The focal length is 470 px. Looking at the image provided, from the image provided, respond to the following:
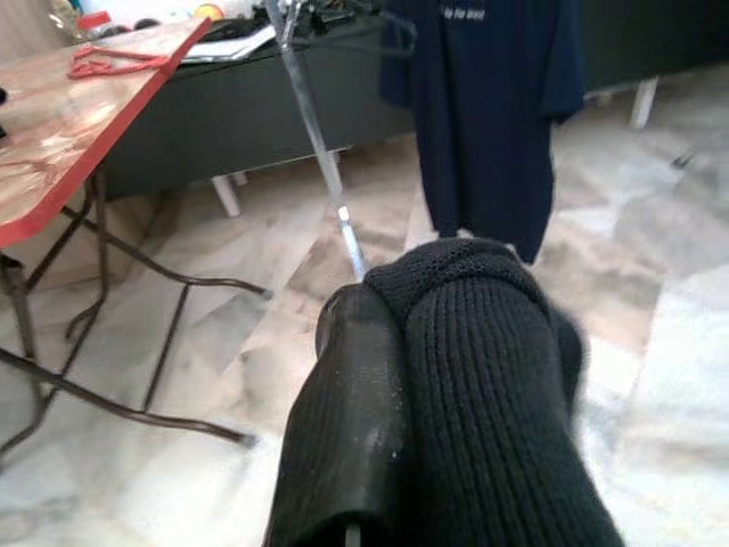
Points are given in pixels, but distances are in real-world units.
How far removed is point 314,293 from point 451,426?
124.8 cm

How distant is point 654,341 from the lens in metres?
0.97

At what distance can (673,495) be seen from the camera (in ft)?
2.52

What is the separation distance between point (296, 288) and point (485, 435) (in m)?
1.29

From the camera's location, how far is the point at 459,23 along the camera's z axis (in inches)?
32.00

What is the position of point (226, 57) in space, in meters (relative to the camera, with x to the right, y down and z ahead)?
(-0.380, -0.584, 1.233)

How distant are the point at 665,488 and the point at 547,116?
0.68 metres

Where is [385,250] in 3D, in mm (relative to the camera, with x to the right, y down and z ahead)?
(55, -70, 1382)

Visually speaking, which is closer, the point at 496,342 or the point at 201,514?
the point at 496,342

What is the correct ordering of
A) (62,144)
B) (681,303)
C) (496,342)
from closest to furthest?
(496,342)
(62,144)
(681,303)

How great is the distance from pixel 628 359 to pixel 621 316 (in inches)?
4.72

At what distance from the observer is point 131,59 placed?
0.78 m

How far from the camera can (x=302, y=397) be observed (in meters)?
0.07

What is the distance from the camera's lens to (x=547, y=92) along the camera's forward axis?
791 mm

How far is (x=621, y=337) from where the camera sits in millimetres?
997

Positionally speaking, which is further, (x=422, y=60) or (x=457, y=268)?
(x=422, y=60)

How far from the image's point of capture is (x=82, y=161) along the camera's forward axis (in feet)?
1.57

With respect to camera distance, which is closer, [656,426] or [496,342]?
[496,342]

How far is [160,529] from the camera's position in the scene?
2.872 feet

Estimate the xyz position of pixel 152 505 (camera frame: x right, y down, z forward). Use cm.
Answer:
(-43.0, 46.4, 91.3)

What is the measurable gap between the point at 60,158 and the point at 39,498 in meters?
0.85

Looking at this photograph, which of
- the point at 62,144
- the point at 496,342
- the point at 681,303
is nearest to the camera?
the point at 496,342

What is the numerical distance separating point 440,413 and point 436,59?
91.6cm
